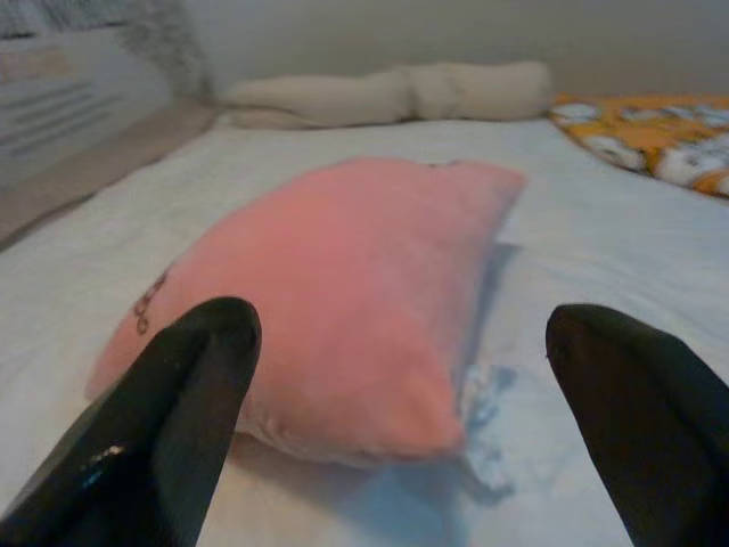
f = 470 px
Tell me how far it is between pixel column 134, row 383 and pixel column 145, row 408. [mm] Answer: 6 millimetres.
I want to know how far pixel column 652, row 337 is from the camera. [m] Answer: 0.076 metres.
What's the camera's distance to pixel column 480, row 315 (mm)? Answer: 449 millimetres.
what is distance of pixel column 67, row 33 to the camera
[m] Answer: 0.841 metres.
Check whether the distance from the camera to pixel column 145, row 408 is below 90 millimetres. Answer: Yes.
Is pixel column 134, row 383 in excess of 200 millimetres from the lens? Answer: No.
